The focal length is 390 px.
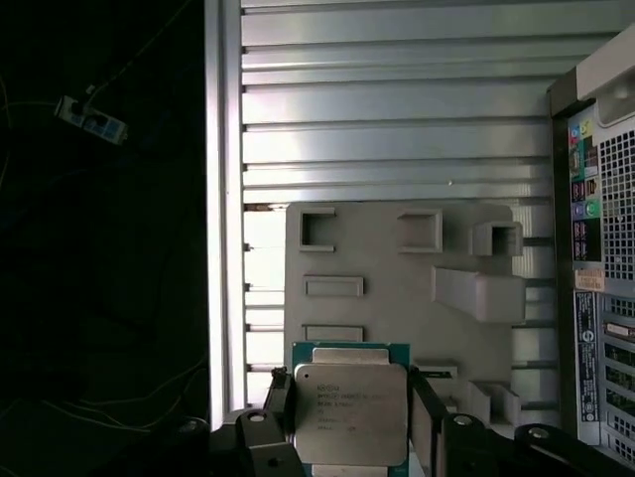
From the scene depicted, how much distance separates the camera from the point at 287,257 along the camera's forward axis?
0.383 meters

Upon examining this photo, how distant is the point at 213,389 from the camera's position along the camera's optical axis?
0.390 meters

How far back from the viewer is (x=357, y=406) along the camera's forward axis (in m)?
0.142

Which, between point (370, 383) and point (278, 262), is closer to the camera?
point (370, 383)

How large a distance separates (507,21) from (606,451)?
0.413 metres

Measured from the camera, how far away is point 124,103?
1239mm

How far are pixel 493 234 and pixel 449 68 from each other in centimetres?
16.8

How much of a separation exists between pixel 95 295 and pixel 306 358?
4.248 ft

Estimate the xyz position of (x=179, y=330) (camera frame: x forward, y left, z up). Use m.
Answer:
(1.229, 0.428, -0.264)

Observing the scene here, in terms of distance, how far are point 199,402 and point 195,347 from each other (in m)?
0.176

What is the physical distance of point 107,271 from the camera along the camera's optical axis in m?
1.234

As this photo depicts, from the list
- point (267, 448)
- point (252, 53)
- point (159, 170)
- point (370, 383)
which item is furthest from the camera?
point (159, 170)

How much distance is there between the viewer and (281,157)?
39.1cm

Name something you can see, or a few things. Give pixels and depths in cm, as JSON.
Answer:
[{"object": "grey fixture plate", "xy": [376, 260], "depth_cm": 37.8}, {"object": "computer case", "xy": [597, 247], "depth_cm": 32.6}, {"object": "ribbed metal worktop", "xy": [376, 120], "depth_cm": 38.7}, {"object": "cpu", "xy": [349, 395], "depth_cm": 14.2}]

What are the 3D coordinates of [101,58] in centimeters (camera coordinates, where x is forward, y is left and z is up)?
(124.4, 68.4, 60.1)

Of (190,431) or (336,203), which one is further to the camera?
(336,203)

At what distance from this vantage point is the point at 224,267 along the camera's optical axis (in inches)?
15.49

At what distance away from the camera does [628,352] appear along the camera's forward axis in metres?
0.318
